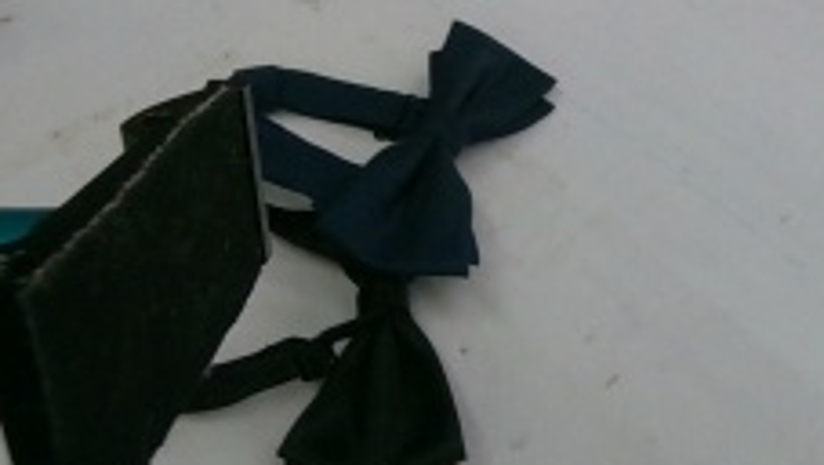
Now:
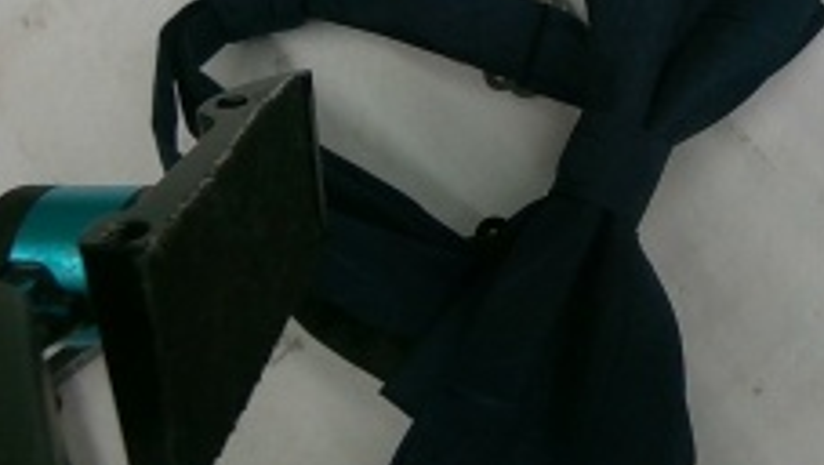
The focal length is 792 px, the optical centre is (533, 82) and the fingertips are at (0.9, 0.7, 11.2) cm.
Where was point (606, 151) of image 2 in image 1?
[435, 118]
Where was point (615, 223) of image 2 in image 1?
[441, 142]
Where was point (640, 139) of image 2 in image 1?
[453, 120]
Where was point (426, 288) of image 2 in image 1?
[332, 178]
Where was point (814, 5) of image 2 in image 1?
[543, 94]
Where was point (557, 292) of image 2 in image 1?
[406, 172]
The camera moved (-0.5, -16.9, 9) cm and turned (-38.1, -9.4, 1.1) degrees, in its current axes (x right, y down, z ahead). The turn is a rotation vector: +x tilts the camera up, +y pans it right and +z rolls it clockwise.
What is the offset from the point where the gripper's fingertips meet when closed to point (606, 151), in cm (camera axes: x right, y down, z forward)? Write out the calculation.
Same point in image 1: (435, 118)
Lens distortion: small
Without the rotation = (435, 118) rotated by (38.1, 9.4, -1.1) degrees = (558, -481)
Parallax in y = -481 - 151 = -632 px
Pixels from centre = -481 - 82 = -563 px
Depth = (focal length * move down - pixels from centre * move ahead) / parallax = (792 * (-16.9) - (-563) * 9) / (-632) = (-13384.8 - (-5067)) / (-632) = -8317.8 / (-632) = 13.2 cm
Right of the camera = (x - centre x) * depth / focal length = (606 - 533) * 13.2 / 792 = 1.2 cm
Down from the camera = (y - centre y) * depth / focal length = (151 - 82) * 13.2 / 792 = 1.1 cm
Offset = (right, down, depth) - fingertips = (1.2, 1.1, 13.2) - (0.9, 0.7, 11.2) = (0.3, 0.4, 2.0) cm
Between the fingers? no
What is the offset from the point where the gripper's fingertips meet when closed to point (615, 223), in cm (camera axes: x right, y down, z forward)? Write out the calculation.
Same point in image 1: (441, 142)
Lens distortion: small
Without the rotation = (441, 142) rotated by (38.1, 9.4, -1.1) degrees = (567, -447)
Parallax in y = -447 - 223 = -670 px
Pixels from centre = -447 - 82 = -529 px
Depth = (focal length * move down - pixels from centre * move ahead) / parallax = (792 * (-16.9) - (-529) * 9) / (-670) = (-13384.8 - (-4761)) / (-670) = -8623.8 / (-670) = 12.9 cm
Right of the camera = (x - centre x) * depth / focal length = (615 - 533) * 12.9 / 792 = 1.3 cm
Down from the camera = (y - centre y) * depth / focal length = (223 - 82) * 12.9 / 792 = 2.3 cm
Offset = (right, down, depth) - fingertips = (1.3, 2.3, 12.9) - (0.9, 0.7, 11.2) = (0.4, 1.6, 1.7) cm
Between the fingers? no
